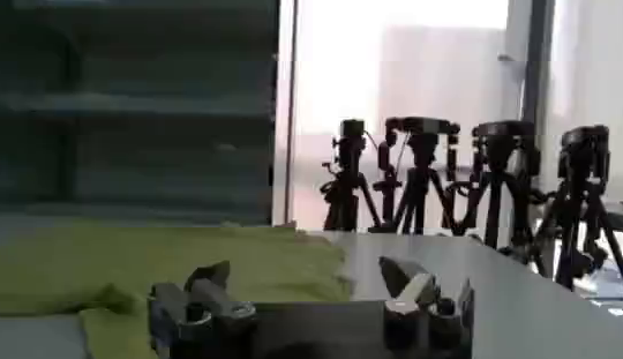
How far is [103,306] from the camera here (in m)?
0.34

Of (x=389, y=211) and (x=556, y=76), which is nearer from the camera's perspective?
(x=389, y=211)

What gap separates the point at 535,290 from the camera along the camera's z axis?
0.47m

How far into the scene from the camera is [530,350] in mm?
315

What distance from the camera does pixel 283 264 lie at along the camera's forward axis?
51.9 cm

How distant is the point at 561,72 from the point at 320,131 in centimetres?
110.9

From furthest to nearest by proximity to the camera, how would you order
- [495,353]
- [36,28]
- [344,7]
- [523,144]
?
1. [344,7]
2. [36,28]
3. [523,144]
4. [495,353]

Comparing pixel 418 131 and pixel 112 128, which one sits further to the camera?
pixel 112 128

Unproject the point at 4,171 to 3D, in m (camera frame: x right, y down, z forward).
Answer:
(-1.050, -0.028, 1.256)

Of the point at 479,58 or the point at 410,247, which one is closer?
the point at 410,247

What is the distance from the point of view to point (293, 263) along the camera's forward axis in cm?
52.7

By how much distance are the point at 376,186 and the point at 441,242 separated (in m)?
0.59

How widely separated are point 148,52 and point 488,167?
4.662 ft

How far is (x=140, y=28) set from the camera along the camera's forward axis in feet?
4.74

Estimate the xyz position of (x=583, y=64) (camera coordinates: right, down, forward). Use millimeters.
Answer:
(1209, -513, 1741)

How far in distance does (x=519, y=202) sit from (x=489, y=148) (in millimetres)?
233

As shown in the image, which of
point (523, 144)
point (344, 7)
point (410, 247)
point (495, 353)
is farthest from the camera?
point (344, 7)

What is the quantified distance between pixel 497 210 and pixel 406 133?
41.1 cm

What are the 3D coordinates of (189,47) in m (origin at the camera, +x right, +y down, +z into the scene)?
(-0.507, -0.545, 1.578)

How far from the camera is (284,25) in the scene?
3.642 feet

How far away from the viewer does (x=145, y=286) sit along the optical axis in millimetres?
409

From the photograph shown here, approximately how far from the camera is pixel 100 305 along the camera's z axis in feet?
1.12

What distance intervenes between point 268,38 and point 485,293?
1.37m
